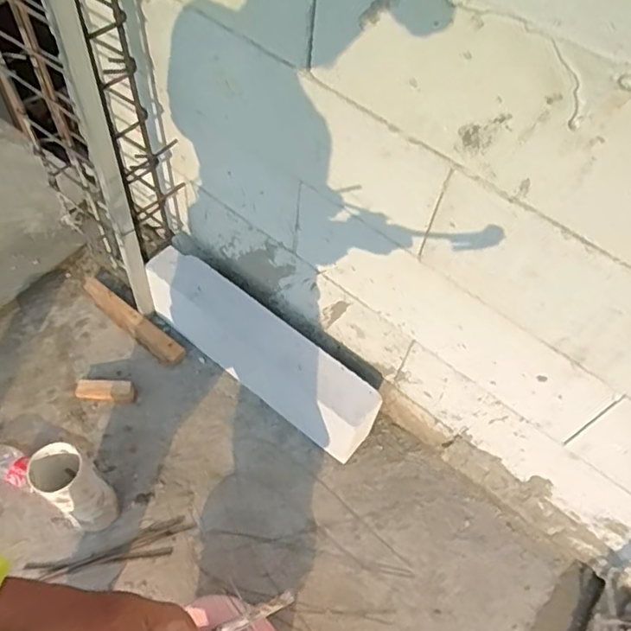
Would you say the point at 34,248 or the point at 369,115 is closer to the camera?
the point at 369,115

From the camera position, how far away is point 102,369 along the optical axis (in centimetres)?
145.1

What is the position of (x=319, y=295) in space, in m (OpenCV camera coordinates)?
(0.008, -0.043, 1.232)

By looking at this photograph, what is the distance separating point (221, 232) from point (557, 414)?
80.1cm

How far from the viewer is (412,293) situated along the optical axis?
1.011m

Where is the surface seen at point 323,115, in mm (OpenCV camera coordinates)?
(12, -295, 866)

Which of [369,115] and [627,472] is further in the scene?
[627,472]

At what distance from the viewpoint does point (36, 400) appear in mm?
1379

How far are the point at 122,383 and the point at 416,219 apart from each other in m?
0.836

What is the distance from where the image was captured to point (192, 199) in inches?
52.33

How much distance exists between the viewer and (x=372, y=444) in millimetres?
1362

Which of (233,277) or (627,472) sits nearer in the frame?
(627,472)

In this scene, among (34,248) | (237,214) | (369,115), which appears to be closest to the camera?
(369,115)

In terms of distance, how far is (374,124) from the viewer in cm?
80.9

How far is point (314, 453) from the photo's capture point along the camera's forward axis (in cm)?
134.4

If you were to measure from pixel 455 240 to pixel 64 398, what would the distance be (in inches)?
39.58

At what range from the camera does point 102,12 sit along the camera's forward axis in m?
1.117

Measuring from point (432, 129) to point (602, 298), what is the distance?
307 millimetres

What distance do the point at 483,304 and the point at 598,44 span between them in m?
0.429

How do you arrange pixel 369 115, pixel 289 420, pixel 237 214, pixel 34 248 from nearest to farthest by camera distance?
pixel 369 115
pixel 237 214
pixel 289 420
pixel 34 248

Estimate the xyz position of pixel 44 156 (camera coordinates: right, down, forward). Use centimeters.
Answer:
(-65.9, -38.8, 142.9)

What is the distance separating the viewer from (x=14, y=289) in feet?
4.981

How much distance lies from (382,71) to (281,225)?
452 mm
